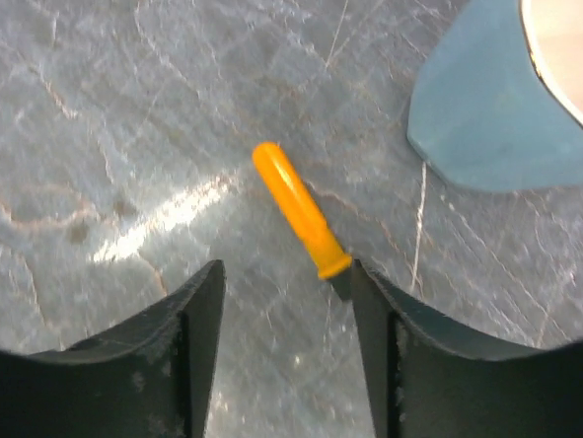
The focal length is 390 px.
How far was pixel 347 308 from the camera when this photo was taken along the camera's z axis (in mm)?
201

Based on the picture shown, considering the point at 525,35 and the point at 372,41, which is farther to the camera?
the point at 372,41

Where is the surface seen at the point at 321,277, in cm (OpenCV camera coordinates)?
(1.5, 3.0, 19.6)

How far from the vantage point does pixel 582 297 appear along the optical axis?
21.0 centimetres

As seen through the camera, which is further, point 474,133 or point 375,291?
point 474,133

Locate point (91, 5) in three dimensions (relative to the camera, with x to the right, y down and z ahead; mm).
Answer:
(-104, -111, 200)

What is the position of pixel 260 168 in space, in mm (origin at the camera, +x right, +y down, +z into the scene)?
(-15, -25, 193)

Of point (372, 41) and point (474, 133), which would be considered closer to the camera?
point (474, 133)

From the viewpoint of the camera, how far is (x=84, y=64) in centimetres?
19.8

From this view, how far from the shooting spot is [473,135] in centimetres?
13.8

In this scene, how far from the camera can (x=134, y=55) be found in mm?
200

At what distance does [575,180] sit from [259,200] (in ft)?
0.437

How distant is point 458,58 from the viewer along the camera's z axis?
13.4 centimetres

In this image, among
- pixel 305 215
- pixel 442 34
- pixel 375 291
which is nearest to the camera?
pixel 375 291

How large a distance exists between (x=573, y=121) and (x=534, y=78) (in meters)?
0.015

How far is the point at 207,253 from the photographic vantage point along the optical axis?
197 millimetres

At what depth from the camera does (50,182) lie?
0.194 meters

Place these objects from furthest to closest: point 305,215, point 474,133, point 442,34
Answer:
point 442,34 → point 305,215 → point 474,133

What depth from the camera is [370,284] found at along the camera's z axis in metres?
0.120

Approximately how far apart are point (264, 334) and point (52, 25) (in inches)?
7.61

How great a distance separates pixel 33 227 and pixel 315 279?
0.475 ft

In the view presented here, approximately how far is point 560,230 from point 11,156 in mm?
294

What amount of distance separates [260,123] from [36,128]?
11.4cm
